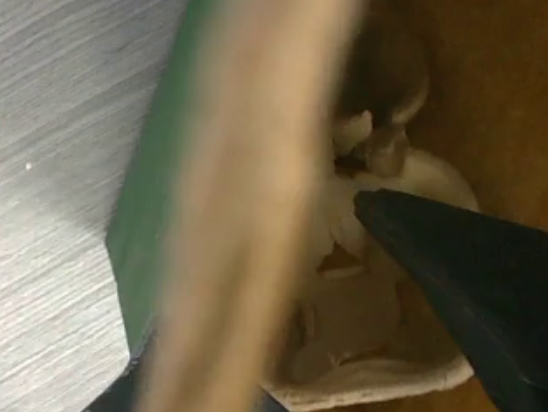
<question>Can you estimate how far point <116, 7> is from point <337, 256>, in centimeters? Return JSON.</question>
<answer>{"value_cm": 18.5}</answer>
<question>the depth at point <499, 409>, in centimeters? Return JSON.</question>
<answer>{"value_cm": 15.7}</answer>
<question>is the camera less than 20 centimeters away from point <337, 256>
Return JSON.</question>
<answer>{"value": false}</answer>
